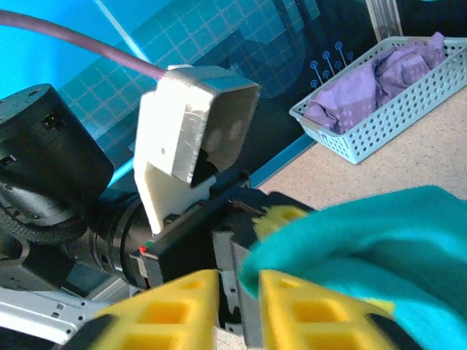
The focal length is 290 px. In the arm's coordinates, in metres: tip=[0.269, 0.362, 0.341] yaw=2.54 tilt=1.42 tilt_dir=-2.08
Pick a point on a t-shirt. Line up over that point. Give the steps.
T-shirt: pixel (379, 241)
Going straight down, the gripper lands at: (249, 294)
Error right in the image ≈ 0.046 m
Error up in the image ≈ 0.016 m
Image right, in the arm's axes = (cos(yaw), sin(yaw)) = (cos(2.54), sin(2.54)) = (-0.824, 0.566)
Image up, in the arm's axes = (-sin(yaw), cos(yaw)) = (-0.566, -0.824)
Move = error right * image right + error up * image up = 0.046 * (-0.824, 0.566) + 0.016 * (-0.566, -0.824) = (-0.047, 0.013) m
Goal = tip + move = (0.269, 0.362) + (-0.047, 0.013) = (0.222, 0.375) m
Length of the move = sqrt((-0.047)^2 + 0.013^2) = 0.049 m
Lined up already (within 0.02 m)? 0.049 >= 0.02, so no
